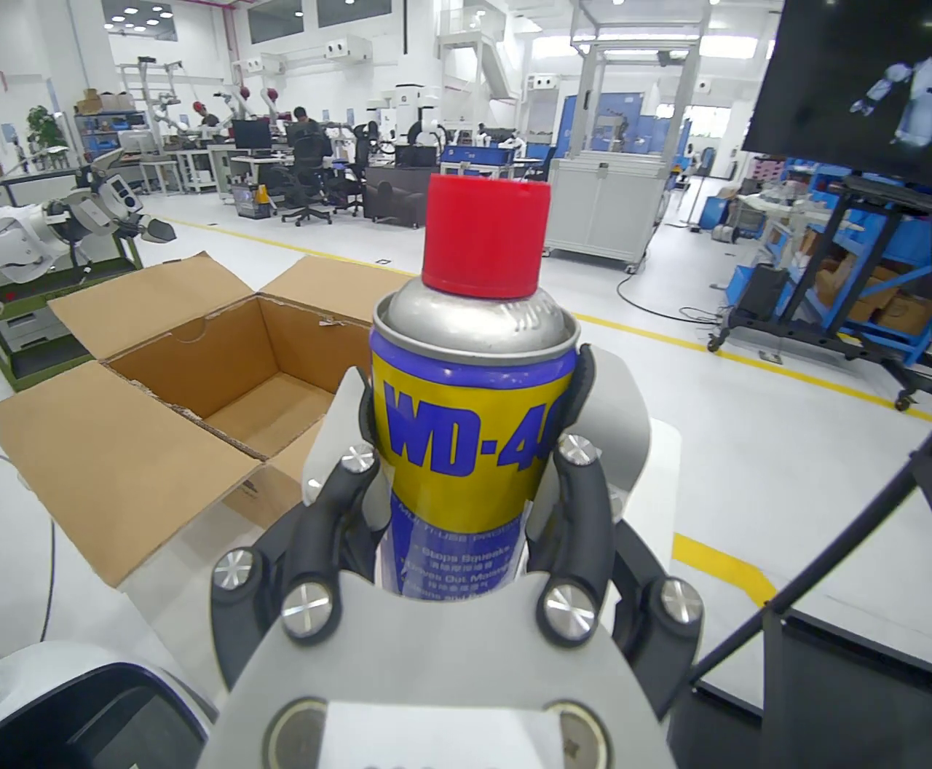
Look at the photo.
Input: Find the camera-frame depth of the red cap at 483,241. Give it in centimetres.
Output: 8.1 centimetres.
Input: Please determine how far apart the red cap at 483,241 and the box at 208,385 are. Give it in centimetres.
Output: 58.9 centimetres.
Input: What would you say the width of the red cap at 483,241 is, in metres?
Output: 0.030 metres.
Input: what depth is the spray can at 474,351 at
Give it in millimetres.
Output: 83 millimetres.
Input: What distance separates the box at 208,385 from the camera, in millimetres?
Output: 521 millimetres.
